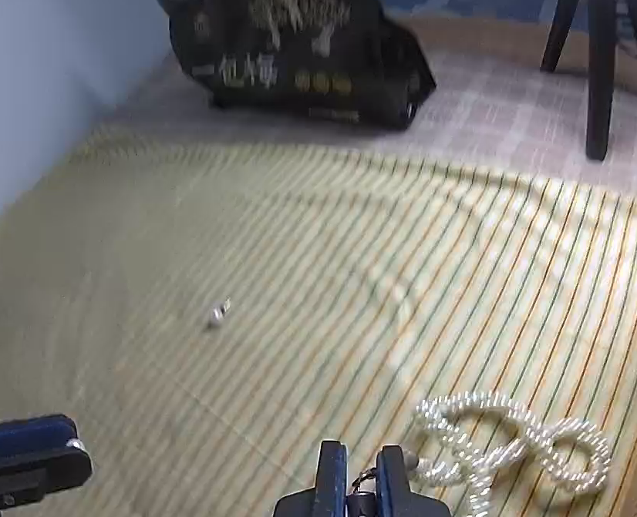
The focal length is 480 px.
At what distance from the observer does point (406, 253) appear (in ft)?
0.89

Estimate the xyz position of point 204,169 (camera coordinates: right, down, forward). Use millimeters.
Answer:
(-95, -75, 385)

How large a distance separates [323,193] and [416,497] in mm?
251

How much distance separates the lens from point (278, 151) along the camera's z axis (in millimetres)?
372

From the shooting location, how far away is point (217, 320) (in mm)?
280

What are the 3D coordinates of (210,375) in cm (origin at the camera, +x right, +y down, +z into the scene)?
(-6.1, 6.5, 25.8)

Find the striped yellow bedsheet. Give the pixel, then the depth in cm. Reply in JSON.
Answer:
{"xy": [272, 274], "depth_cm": 29.3}

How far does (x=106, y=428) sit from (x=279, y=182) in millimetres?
206

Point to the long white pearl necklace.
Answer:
(511,451)

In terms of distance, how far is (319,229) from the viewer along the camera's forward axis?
12.05 inches

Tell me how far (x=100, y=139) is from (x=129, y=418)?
353mm

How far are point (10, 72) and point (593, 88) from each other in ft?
1.87

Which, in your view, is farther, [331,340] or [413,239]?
[413,239]

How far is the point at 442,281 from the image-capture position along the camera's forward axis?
0.25m

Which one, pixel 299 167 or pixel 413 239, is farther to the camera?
pixel 299 167

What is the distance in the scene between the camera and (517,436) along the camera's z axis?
0.608 feet

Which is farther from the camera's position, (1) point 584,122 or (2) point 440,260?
(1) point 584,122

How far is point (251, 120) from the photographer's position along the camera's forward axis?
0.43 m

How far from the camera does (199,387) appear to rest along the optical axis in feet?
0.84
